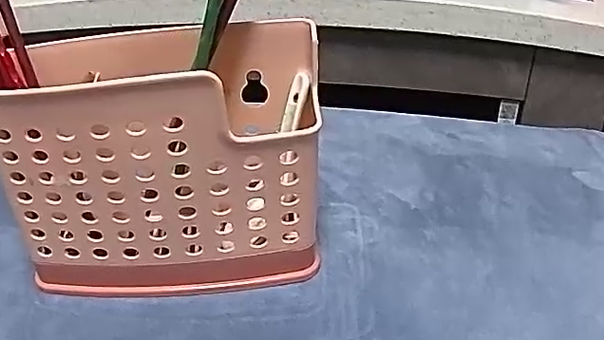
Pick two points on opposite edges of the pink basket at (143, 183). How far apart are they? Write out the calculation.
Real size ≈ 16.0 cm
Opposite edges: (139, 30), (156, 295)
Apparent size = √((156 - 139)² + (295 - 30)²) = 266 px
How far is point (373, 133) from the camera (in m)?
0.487
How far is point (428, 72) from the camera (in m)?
0.674
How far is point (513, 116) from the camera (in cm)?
69.6
